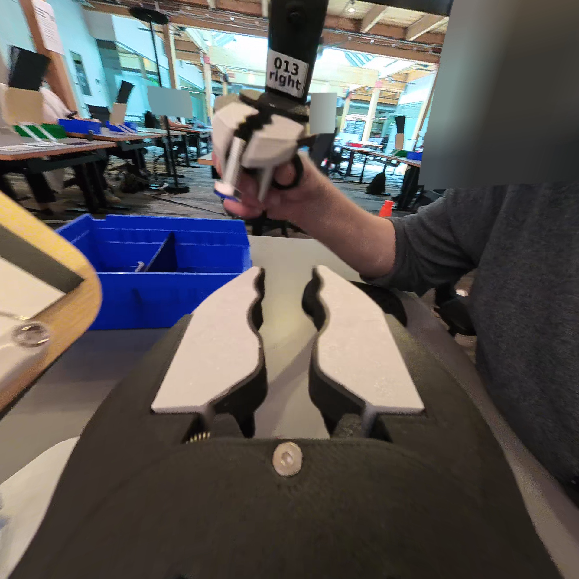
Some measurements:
Q1. how far away is the grey table at x=291, y=250 from the camera in this shot
A1. 63.7 cm.

Q2. What is the Euclidean distance between the grey table at x=291, y=250 and the spot at pixel x=125, y=5?
A2. 755.9 cm.

Q3. Could you check which is nearer to the camera, the blue divided bin at x=162, y=291 or the spot at pixel x=121, y=103?
A3. The blue divided bin at x=162, y=291.

Q4. From where this photo was taken, how far away is the spot at pixel x=333, y=437?
A4. 5.6 cm.

Q5. Give me the depth of the spot at pixel x=125, y=5.
A5. 475.9 cm.

